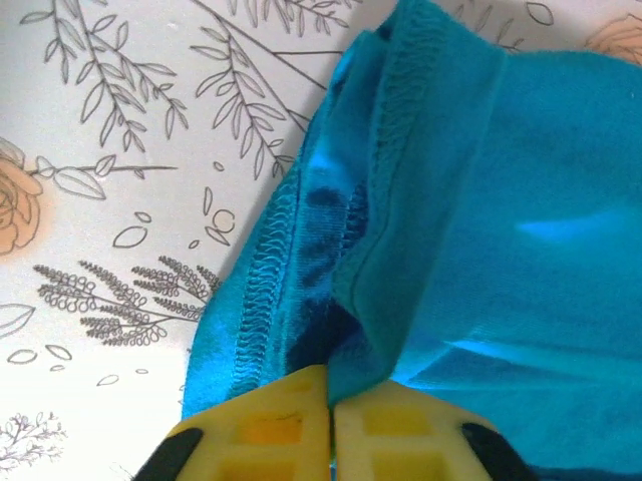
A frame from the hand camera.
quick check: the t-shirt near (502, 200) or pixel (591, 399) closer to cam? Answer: the t-shirt near (502, 200)
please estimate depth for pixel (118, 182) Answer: ~0.095 meters
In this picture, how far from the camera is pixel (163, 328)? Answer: ~0.105 meters
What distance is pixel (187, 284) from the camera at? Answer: ~0.103 meters
